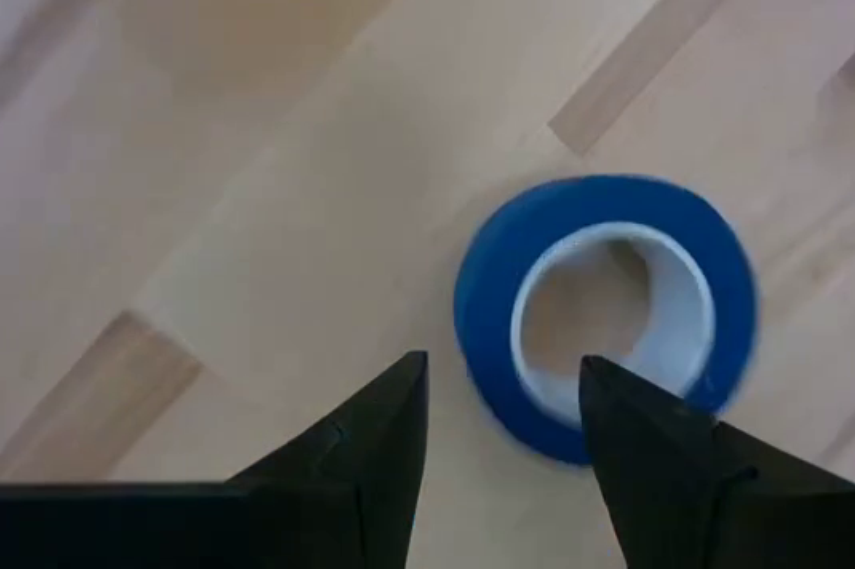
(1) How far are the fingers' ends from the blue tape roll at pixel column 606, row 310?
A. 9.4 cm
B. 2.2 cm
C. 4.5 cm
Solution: C
